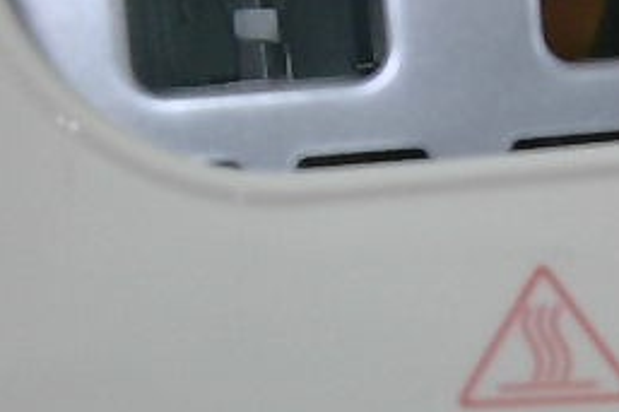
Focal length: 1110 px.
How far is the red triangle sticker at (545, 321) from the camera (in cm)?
11.3
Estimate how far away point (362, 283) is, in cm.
11.0
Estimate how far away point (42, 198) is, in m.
0.107
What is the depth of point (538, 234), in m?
0.111
